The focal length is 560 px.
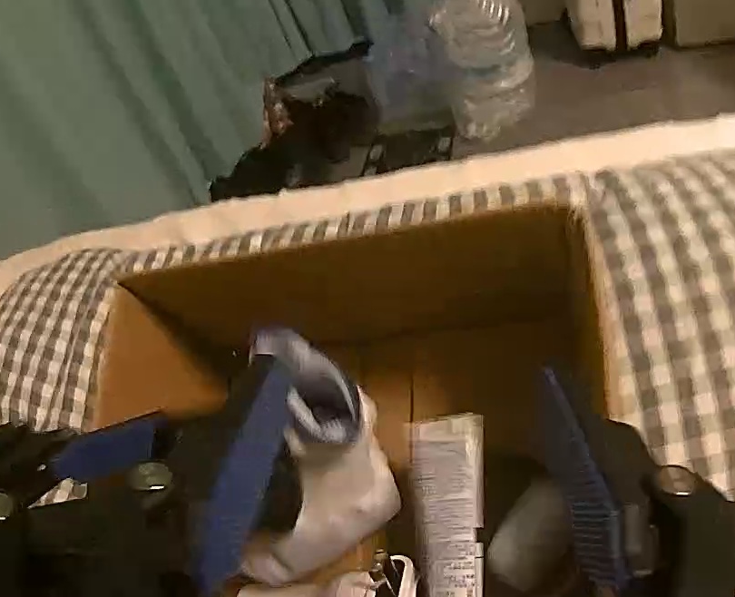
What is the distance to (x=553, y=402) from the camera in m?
0.105

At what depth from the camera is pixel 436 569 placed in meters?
0.227

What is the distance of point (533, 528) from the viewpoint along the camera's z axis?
239mm

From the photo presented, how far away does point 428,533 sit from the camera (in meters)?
0.239

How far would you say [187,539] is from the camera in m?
0.070

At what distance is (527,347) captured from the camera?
0.296m

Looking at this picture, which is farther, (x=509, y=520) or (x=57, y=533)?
(x=509, y=520)

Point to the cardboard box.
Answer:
(596, 340)

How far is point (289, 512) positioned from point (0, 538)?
0.614ft

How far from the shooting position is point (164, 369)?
28.7cm

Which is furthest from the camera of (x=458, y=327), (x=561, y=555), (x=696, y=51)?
(x=696, y=51)

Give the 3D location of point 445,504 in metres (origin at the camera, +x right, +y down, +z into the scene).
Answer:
(0.034, 0.096, 0.243)

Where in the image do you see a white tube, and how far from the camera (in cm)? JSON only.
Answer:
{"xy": [449, 533], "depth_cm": 23.5}

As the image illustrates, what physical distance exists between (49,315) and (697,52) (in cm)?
186.5

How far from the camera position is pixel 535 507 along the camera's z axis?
0.799 feet

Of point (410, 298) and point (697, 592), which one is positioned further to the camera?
point (410, 298)

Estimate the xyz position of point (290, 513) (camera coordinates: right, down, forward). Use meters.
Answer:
(-0.036, 0.099, 0.240)

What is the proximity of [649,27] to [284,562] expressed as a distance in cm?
179.8

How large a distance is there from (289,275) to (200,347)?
0.084m
